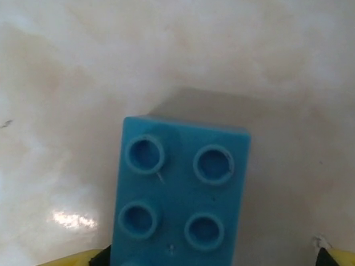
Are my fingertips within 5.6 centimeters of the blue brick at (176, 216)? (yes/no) Yes
